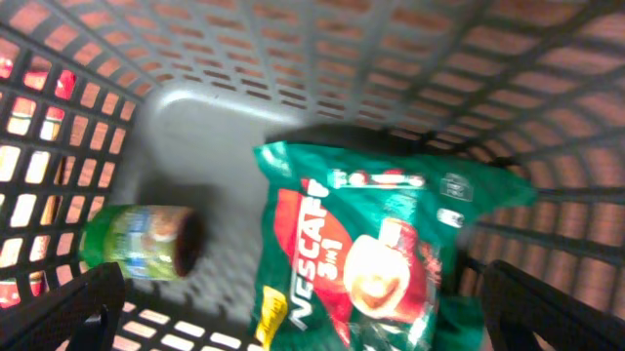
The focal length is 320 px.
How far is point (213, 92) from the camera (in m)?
0.324
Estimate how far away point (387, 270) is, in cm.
21.7
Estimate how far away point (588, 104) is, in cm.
16.1
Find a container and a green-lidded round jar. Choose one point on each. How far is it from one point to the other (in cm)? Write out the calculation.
Container: at (480, 81), depth ≈ 17.8 cm
Green-lidded round jar: at (146, 238), depth ≈ 27.3 cm
Difference in the image plane ≈ 26.2 cm
Depth difference = 27.3 - 17.8 = 9.5 cm
Distance = √(difference in the image plane² + depth difference²) = √(26.2² + 9.5²) = 27.9 cm
